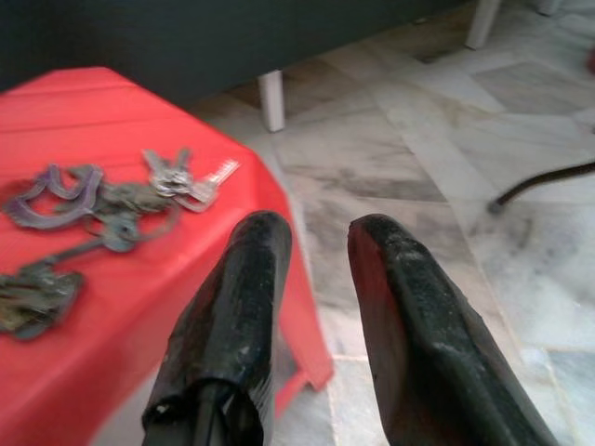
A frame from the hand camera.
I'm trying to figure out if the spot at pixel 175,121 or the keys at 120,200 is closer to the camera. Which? The keys at 120,200
